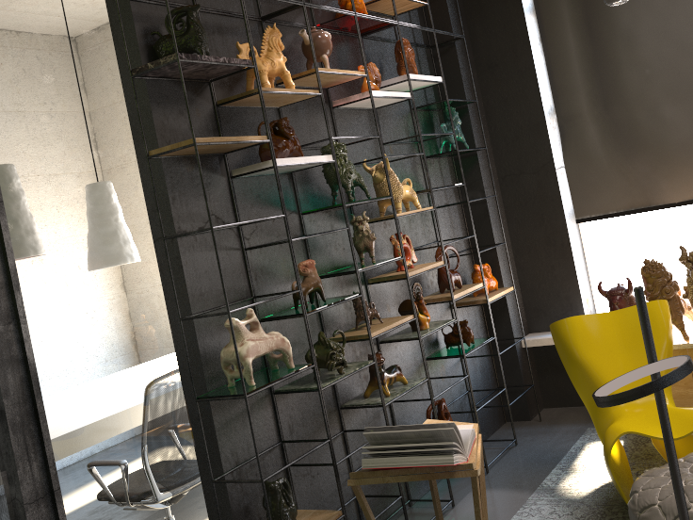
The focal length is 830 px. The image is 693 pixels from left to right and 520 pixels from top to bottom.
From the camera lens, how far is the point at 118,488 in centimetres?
314

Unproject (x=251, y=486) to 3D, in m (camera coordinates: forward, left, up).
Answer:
(3.66, 0.41, -0.98)

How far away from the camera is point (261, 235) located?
156 inches

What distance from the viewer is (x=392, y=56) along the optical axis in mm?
5355

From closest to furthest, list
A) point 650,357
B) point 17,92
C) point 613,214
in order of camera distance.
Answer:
point 650,357 < point 17,92 < point 613,214

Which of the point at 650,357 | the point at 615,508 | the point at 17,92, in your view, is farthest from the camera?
the point at 615,508

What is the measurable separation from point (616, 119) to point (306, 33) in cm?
245

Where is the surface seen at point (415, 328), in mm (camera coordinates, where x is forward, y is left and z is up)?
(4788, -396, -389)

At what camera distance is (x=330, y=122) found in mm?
4612

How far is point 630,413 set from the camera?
432cm

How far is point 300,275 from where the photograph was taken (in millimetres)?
4032

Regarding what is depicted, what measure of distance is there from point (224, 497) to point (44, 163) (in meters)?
1.55

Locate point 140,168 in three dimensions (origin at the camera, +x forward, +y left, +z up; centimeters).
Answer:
(345, 85, 38)

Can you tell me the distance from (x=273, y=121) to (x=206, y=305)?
0.96 m

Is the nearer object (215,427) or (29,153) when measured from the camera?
(29,153)

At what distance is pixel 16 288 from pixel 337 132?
7.33 feet

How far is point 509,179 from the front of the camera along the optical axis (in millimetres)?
6050

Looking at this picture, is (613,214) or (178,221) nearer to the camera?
(178,221)

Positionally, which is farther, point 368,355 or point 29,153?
point 368,355

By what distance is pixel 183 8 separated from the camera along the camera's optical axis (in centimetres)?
346

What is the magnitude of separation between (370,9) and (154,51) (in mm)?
2030

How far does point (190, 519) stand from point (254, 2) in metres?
2.47

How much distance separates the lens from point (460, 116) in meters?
5.86
